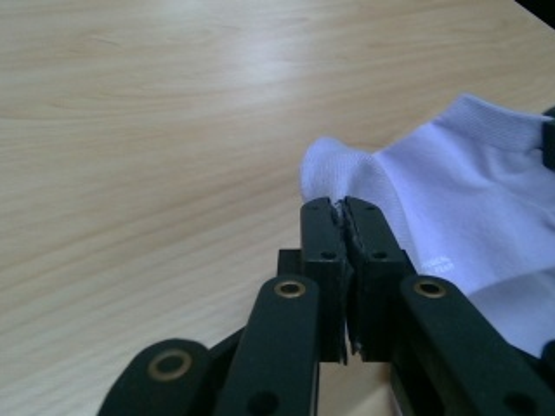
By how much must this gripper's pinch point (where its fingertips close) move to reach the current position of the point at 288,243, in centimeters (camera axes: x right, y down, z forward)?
(-0.9, 1.3, 10.0)

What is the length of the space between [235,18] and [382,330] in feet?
1.05

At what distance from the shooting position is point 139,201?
0.21 m

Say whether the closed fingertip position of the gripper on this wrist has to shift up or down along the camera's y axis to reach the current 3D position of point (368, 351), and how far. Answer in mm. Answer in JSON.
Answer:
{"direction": "down", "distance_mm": 23}

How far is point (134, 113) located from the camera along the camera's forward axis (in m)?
0.25

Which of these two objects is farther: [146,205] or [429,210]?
[146,205]

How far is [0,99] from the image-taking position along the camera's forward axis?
23.8 cm

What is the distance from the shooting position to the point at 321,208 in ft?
0.34

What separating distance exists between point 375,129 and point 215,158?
0.12 m

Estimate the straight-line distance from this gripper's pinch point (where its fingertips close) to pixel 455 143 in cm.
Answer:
10.1

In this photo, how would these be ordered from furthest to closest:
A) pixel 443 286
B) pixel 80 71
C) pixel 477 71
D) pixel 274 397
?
1. pixel 477 71
2. pixel 80 71
3. pixel 443 286
4. pixel 274 397

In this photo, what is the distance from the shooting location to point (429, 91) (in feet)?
1.04

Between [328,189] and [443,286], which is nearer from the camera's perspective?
[443,286]

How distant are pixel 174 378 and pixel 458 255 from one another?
0.15 m

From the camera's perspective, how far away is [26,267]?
0.602 feet

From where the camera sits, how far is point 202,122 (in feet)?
0.83

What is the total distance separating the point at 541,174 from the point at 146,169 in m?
0.21

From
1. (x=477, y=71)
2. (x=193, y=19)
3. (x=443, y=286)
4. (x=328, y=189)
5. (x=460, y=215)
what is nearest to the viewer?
(x=443, y=286)

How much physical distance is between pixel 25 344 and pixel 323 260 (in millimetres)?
154

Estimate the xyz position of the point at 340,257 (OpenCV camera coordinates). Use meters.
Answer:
(0.013, 0.010, 0.079)

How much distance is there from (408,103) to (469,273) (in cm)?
18.0

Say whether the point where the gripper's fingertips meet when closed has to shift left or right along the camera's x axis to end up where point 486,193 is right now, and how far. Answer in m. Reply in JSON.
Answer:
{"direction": "right", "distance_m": 0.082}

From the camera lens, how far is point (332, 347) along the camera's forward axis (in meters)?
0.08

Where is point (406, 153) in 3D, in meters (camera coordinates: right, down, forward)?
(0.064, -0.027, 0.184)

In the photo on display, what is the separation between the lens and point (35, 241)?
0.627 ft

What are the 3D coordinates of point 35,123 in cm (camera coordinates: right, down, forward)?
(-14.4, -5.0, 23.1)
